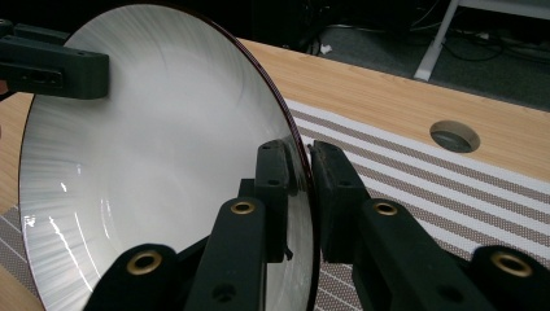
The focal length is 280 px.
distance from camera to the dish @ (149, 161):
15.9 centimeters
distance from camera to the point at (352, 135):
31.2 centimeters
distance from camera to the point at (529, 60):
145.6 centimeters
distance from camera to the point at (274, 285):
9.6 centimeters
